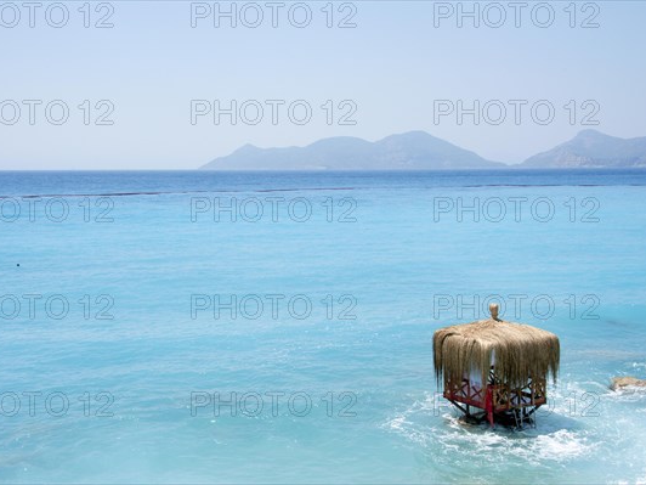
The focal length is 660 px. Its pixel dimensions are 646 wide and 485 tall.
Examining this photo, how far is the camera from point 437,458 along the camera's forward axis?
13.7m

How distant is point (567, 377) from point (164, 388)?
36.3ft

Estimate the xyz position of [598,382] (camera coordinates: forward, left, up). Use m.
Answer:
(18.00, -7.45, -3.79)

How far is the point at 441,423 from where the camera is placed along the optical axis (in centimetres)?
1526

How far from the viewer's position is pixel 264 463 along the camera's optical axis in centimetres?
1373

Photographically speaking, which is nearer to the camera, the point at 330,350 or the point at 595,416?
the point at 595,416

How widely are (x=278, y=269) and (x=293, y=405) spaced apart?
63.0ft

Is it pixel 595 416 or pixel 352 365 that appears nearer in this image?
pixel 595 416

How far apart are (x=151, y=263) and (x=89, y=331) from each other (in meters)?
14.4

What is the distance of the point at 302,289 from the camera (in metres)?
30.0

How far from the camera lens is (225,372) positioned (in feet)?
62.7

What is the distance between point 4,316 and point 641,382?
71.5 feet

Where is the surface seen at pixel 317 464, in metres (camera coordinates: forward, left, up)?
(13.66, 0.12, -4.61)

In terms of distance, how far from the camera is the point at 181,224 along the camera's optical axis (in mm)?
59407

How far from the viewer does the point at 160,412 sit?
16.2 metres

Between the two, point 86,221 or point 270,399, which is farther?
point 86,221

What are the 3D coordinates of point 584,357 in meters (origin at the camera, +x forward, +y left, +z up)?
(20.10, -7.92, -3.49)

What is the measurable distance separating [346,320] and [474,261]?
15659mm

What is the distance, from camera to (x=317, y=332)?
2311cm

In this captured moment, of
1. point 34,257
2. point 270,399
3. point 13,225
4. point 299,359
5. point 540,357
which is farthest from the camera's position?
point 13,225

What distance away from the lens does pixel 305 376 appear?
61.4 ft

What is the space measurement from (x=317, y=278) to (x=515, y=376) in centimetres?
1945

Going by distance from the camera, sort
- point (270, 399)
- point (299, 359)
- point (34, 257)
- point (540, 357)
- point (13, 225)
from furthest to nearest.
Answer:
point (13, 225), point (34, 257), point (299, 359), point (270, 399), point (540, 357)
